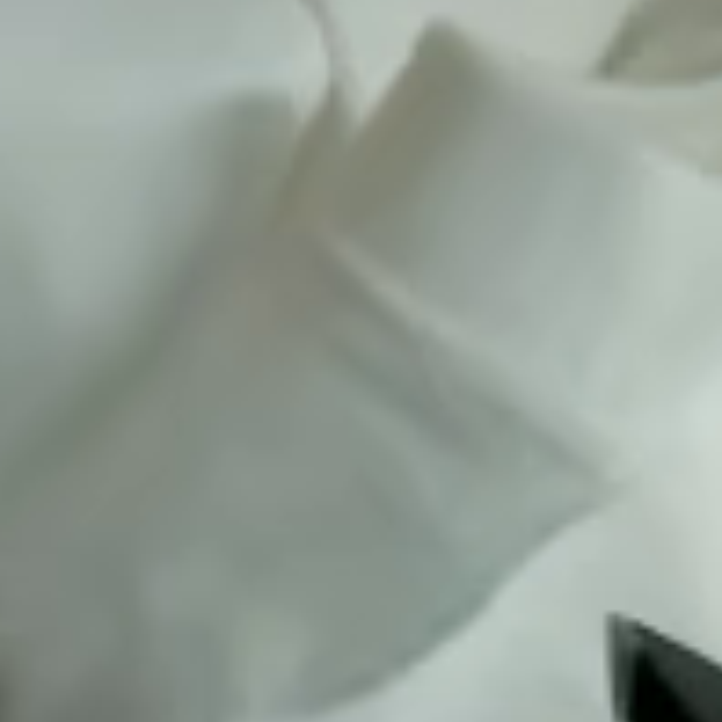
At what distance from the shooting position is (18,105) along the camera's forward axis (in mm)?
165

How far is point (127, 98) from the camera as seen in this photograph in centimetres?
16.9

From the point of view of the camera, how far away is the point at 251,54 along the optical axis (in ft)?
0.567

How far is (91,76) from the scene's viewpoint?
0.550ft

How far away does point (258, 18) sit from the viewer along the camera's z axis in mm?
174

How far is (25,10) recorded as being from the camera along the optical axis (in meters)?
0.165
